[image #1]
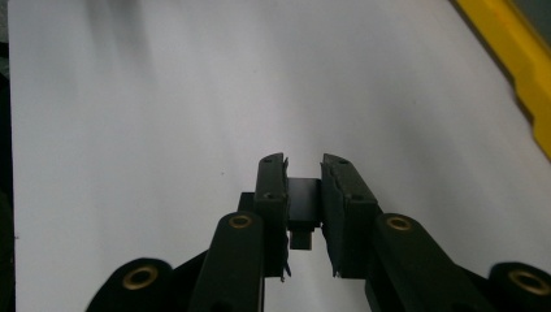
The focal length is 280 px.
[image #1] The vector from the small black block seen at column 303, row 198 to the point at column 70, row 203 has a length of 0.162 meters.
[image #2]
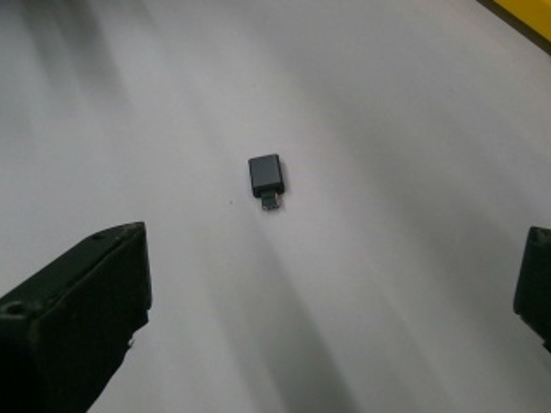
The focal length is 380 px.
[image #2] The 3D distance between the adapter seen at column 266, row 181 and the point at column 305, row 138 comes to 0.036 meters.
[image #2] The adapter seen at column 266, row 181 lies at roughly 0.169 meters from the camera.
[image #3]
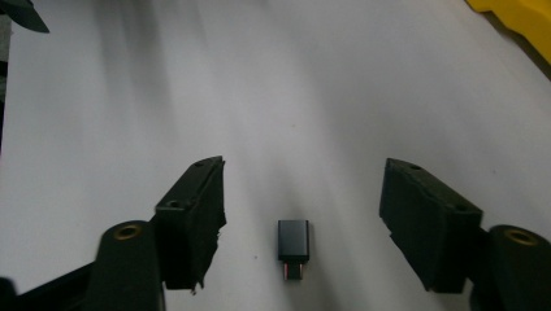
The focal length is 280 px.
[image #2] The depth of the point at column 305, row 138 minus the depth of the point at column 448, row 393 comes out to 0.060 meters.
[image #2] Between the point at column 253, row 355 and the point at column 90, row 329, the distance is 0.088 meters.
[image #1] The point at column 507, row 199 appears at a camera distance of 0.155 meters.
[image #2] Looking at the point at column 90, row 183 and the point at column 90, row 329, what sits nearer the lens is the point at column 90, row 329.
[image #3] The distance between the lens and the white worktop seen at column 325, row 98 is 0.169 meters.
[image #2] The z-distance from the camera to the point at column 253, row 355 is 0.143 meters.
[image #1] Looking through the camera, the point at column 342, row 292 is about 0.147 meters away.
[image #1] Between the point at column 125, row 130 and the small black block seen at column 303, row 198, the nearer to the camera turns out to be the small black block seen at column 303, row 198.
